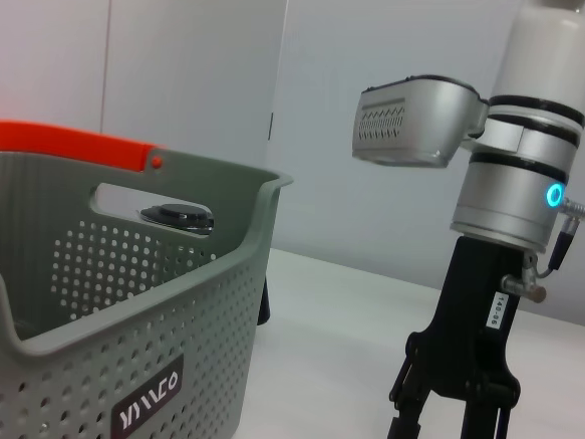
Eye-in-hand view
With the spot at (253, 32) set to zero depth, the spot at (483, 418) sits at -50.6 cm.
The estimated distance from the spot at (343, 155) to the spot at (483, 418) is 63.0 cm.
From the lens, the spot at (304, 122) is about 96.2 cm away.
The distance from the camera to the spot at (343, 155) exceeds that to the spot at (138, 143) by 46.8 cm.
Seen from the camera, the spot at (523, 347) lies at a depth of 70.7 cm.
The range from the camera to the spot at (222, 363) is 36.7 cm.
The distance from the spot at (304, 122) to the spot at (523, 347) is 46.2 cm.
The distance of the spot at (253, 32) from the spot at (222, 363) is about 60.8 cm.
